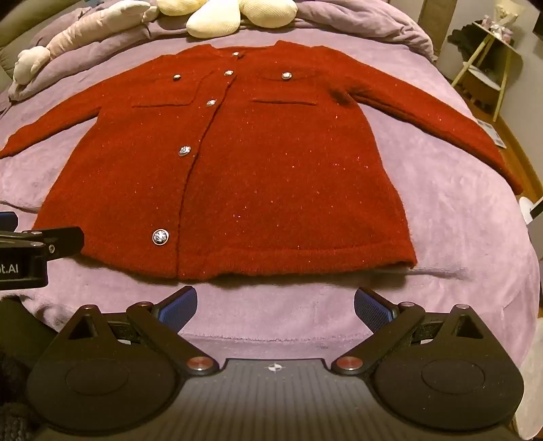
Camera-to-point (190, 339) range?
about 20.7cm
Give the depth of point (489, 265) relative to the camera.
about 22.4cm
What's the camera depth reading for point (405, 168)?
about 28.9cm
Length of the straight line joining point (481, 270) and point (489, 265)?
about 1.7cm
